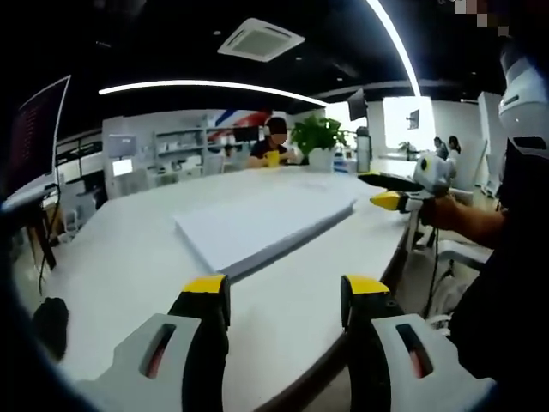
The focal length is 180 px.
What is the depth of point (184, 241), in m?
0.260
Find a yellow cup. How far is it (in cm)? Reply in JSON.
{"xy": [273, 156], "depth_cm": 132.2}
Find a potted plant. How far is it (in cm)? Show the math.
Position in the image: (317, 135)
Opposite edges: (293, 129), (335, 150)
Size in the image = sqrt((335 - 293)**2 + (150 - 129)**2) = 47 px
True size ~ 24.9 cm
Depth = focal length * true size / size in the image = 180 * 24.9 / 47 = 95.4 cm
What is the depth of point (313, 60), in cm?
304.3
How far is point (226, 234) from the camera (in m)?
0.239
